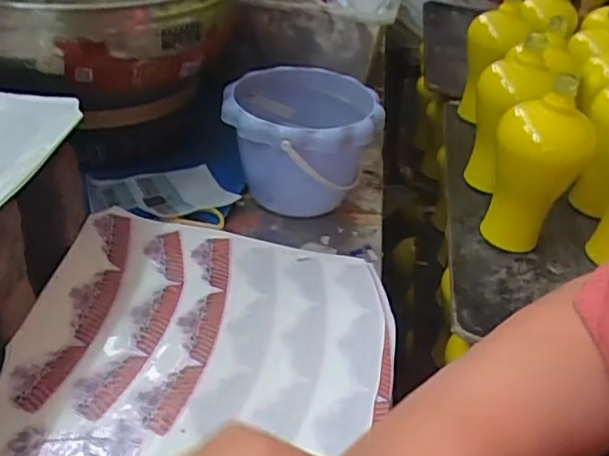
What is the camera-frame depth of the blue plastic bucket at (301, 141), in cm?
59.9
